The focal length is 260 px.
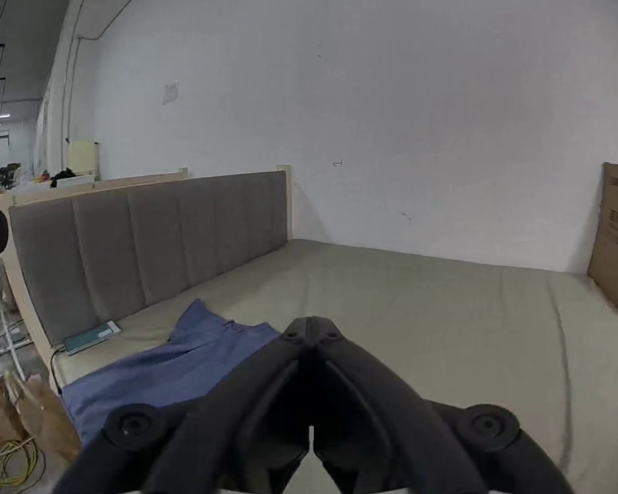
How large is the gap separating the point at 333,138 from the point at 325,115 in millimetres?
120

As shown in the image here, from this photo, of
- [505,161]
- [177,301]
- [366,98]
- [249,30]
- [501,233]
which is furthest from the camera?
[249,30]

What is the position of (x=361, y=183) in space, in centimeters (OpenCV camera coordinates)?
(23.6, -28.5, 110.8)

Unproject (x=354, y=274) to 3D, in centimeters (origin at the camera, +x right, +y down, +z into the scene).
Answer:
(16.5, 9.9, 91.4)

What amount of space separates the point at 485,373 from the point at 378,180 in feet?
2.840

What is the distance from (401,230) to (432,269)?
0.795 feet

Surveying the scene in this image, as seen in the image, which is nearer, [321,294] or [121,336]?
[121,336]

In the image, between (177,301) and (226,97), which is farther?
(226,97)

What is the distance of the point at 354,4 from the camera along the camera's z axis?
82.1 cm

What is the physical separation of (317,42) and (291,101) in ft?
1.107

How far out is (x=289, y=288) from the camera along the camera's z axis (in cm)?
80.9

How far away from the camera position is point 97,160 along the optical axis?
2500 mm

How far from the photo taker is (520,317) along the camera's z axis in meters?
0.549

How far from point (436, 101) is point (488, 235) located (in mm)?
599

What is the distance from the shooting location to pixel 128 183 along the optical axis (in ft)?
4.107

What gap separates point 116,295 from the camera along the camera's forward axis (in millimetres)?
566

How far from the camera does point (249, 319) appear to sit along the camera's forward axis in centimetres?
64.1

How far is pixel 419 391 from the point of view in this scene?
0.402m

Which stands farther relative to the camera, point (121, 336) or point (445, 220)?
point (445, 220)

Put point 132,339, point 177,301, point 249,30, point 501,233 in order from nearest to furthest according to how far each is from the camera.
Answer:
point 132,339
point 177,301
point 501,233
point 249,30

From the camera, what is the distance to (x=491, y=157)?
80.8 cm

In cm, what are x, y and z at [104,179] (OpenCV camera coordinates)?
(-273.2, -80.2, 261.2)

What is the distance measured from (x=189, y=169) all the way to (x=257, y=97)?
2.503 ft
